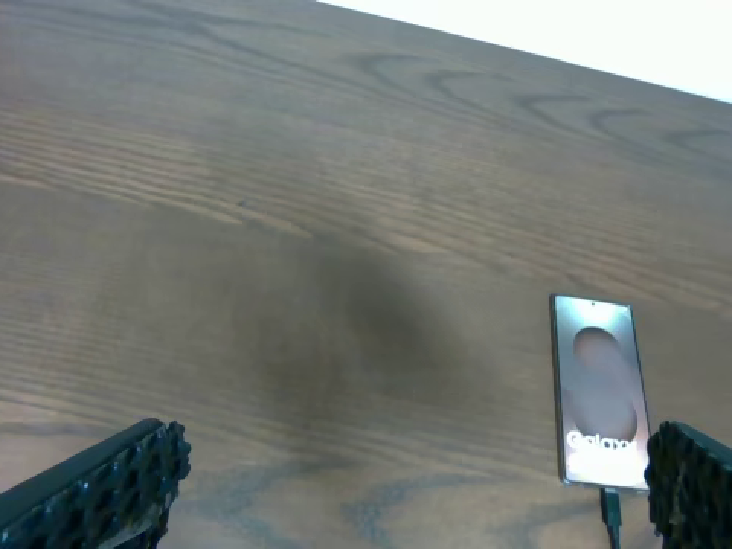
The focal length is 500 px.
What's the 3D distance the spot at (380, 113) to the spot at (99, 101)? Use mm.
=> Approximately 268 millimeters.
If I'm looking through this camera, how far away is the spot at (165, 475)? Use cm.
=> Approximately 9.9 centimeters.
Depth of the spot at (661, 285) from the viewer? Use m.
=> Approximately 0.459 meters.
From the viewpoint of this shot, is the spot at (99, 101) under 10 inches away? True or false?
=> False.
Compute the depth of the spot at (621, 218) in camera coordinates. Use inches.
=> Approximately 19.6 inches.
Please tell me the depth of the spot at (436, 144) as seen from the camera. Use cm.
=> Approximately 51.6 centimeters.
